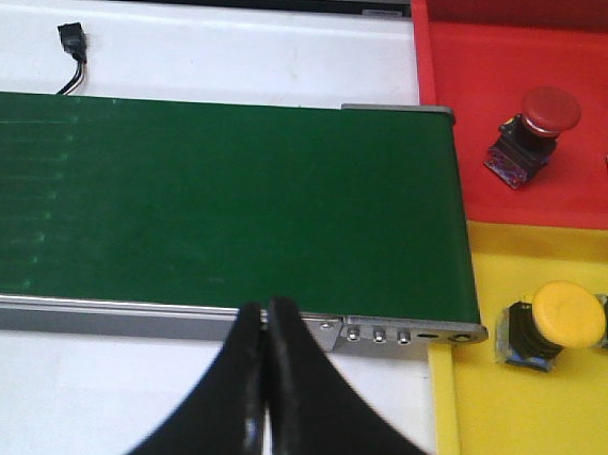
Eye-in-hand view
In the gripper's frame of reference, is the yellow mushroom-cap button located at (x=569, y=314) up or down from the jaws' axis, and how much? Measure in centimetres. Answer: down 8.8
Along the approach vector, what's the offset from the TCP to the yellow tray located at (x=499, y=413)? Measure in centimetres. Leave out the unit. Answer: 16.6
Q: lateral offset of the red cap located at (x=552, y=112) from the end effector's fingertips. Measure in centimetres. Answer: right 18.7
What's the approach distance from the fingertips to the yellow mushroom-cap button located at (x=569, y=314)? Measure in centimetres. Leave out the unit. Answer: 14.9
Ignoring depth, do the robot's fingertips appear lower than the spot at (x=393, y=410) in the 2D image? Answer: no
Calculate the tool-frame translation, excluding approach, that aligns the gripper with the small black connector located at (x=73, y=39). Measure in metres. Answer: left 0.177 and up 0.038
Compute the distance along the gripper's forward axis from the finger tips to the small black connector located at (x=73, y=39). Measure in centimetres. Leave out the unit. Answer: 39.7
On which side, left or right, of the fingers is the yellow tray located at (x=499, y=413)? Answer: right
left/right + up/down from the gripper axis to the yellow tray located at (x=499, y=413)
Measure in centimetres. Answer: right 14.3 and down 17.1
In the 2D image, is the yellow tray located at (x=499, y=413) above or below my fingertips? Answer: below
